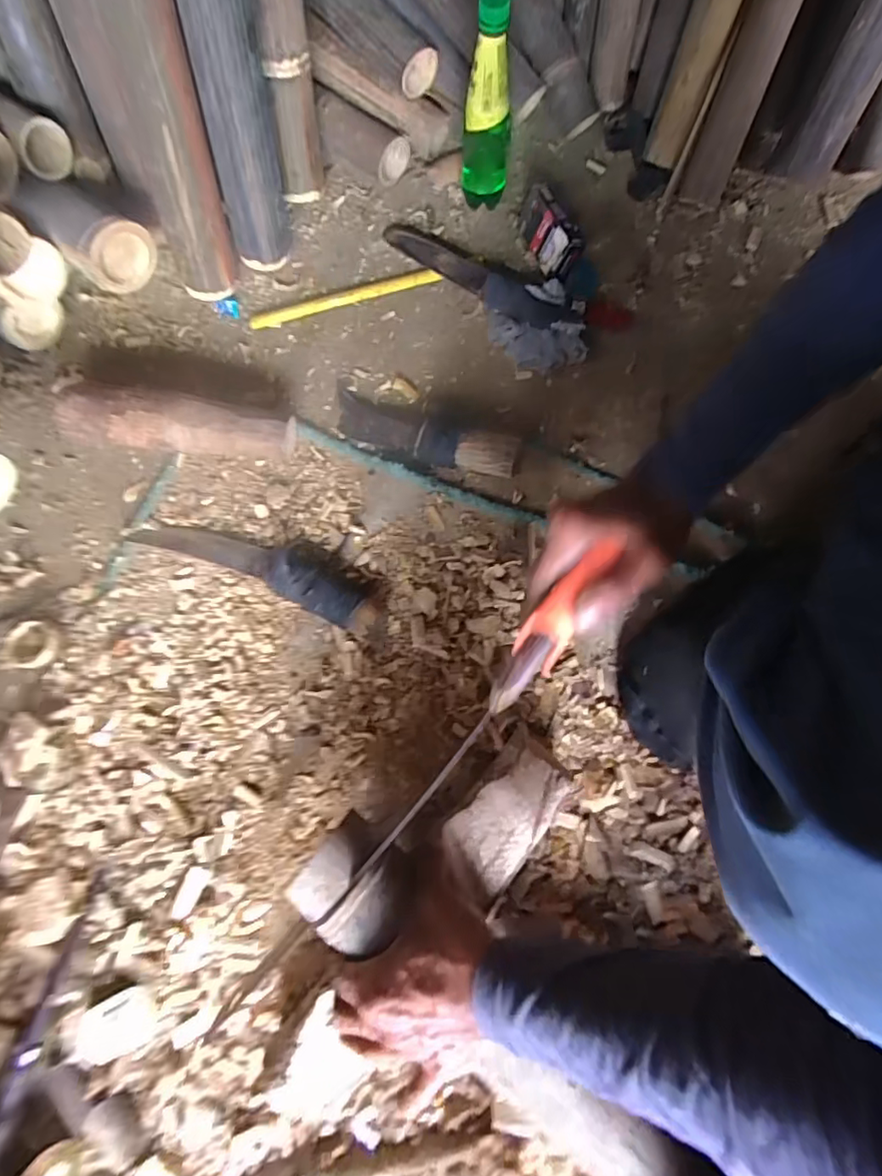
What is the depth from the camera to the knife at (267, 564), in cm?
58.5
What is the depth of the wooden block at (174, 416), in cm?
60.9
